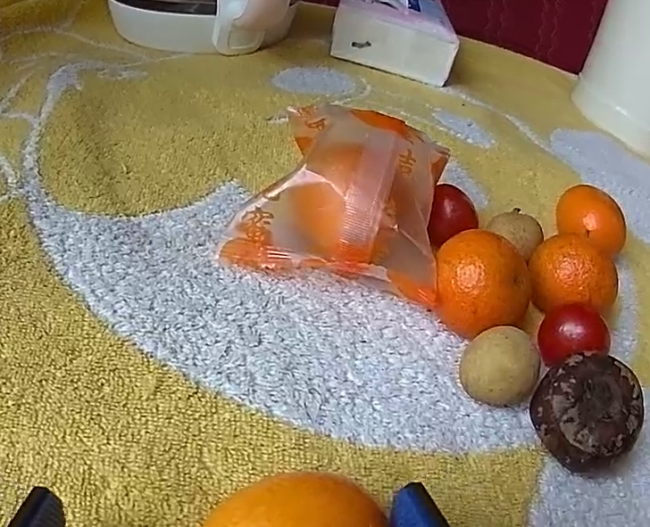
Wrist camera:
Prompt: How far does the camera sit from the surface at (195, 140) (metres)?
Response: 0.261 m

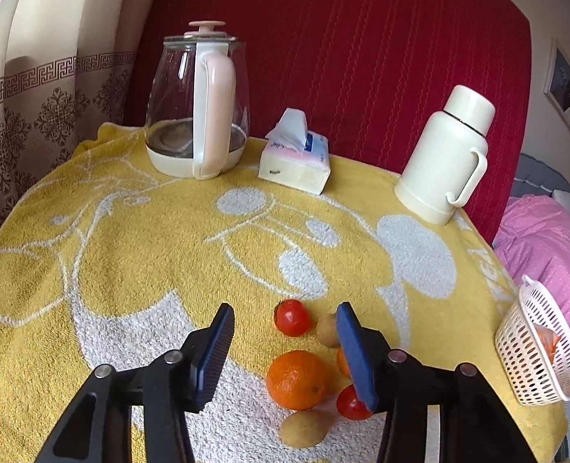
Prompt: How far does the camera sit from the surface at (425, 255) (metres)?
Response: 0.293 m

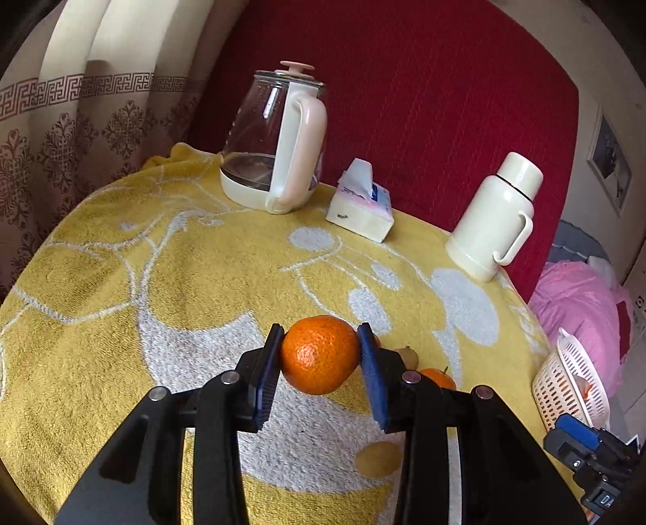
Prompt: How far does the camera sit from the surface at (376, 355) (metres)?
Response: 0.094 m

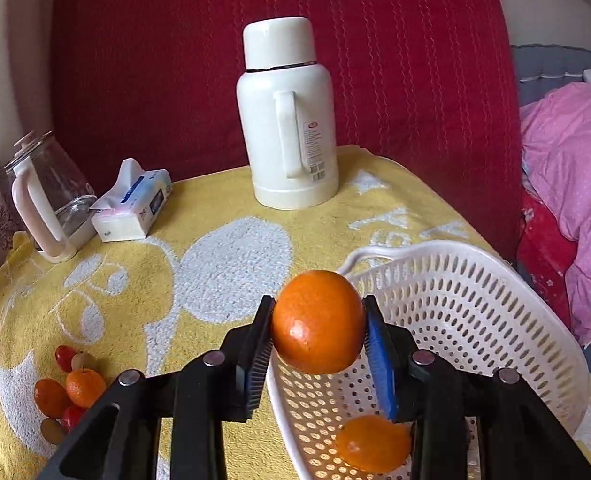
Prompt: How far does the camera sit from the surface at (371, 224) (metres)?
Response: 0.332 m

